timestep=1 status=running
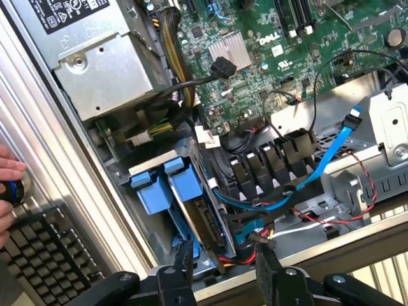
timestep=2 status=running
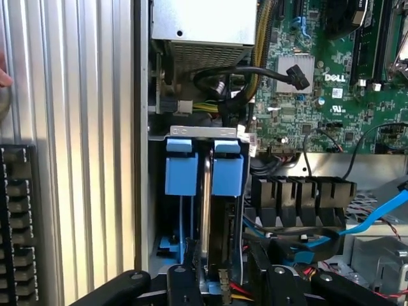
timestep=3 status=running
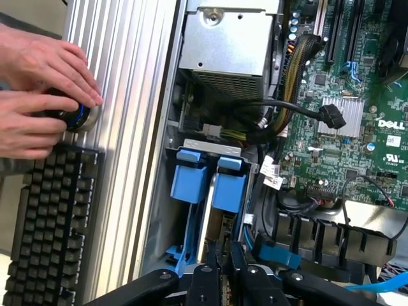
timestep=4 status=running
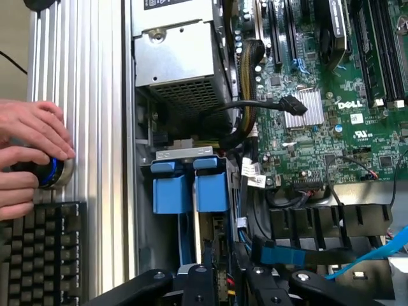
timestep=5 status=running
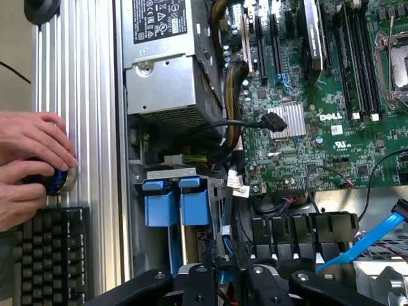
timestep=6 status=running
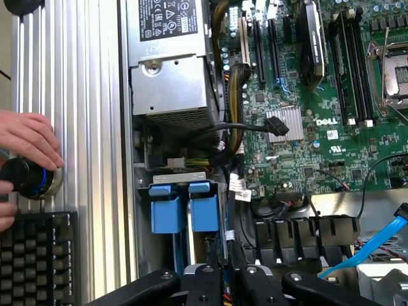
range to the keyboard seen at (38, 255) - 0.342 metres.
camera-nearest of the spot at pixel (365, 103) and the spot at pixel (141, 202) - The spot at pixel (141, 202).
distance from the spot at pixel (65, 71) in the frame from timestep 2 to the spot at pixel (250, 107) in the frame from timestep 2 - 0.227 metres.
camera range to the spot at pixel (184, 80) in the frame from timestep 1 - 0.256 metres.
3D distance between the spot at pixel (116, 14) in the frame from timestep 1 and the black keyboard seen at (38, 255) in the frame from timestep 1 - 0.370 metres.
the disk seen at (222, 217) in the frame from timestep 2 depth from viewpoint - 0.183 metres.
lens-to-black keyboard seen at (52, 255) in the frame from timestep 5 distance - 0.370 metres.
